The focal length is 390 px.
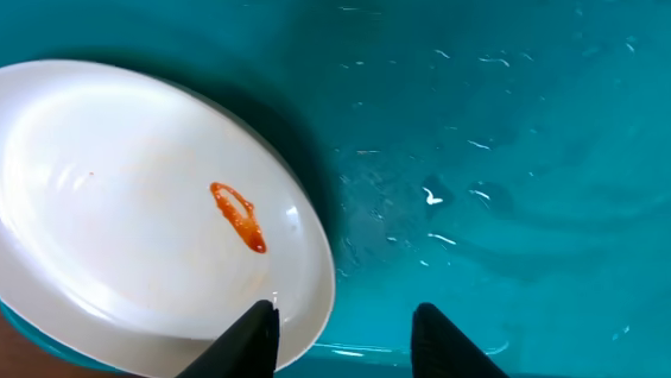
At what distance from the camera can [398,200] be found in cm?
17.5

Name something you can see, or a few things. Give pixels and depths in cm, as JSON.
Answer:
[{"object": "smeared white plate", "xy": [131, 208], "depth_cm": 19.3}, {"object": "tray", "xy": [533, 112], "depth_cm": 14.8}]

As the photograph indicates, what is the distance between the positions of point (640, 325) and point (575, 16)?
6.61 inches

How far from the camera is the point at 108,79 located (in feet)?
0.510

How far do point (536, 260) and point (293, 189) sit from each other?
12.2 cm

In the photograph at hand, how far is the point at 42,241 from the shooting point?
21.0 cm

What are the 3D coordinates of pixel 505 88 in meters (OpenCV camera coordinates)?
(0.065, -0.038, 0.144)

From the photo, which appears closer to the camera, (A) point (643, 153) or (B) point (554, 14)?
(B) point (554, 14)

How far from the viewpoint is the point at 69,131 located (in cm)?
17.3

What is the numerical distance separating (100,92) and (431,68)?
0.135 metres

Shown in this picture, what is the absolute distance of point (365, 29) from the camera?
0.139 m

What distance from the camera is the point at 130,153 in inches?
6.92

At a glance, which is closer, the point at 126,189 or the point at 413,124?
the point at 413,124

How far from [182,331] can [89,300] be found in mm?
56

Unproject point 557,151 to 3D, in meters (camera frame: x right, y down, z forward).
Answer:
(0.091, -0.015, 0.155)

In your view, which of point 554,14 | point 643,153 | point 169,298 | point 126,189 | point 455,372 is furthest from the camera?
point 169,298

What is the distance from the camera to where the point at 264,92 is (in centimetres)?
15.6

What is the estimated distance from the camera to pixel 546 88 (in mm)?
143
